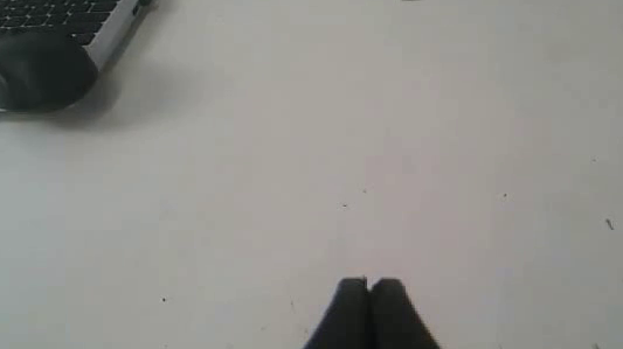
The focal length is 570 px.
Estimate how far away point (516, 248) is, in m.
0.290
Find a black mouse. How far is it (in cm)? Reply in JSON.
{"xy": [43, 72], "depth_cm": 36.0}
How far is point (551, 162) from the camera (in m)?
0.338
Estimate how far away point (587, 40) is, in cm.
44.7
